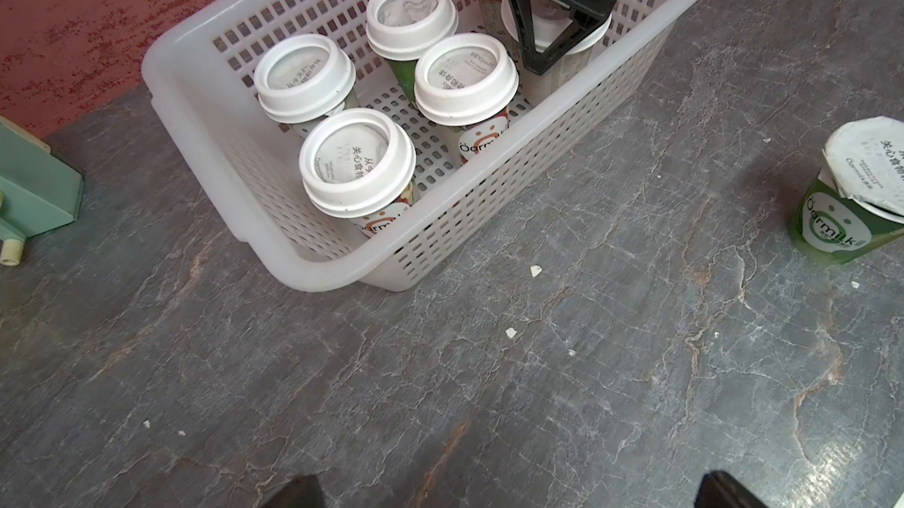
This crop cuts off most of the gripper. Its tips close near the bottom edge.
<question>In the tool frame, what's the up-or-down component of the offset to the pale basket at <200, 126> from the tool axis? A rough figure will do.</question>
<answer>Up by 0.05 m</answer>
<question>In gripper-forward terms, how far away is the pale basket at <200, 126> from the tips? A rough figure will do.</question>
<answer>0.19 m</answer>
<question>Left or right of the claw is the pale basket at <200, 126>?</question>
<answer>Left</answer>
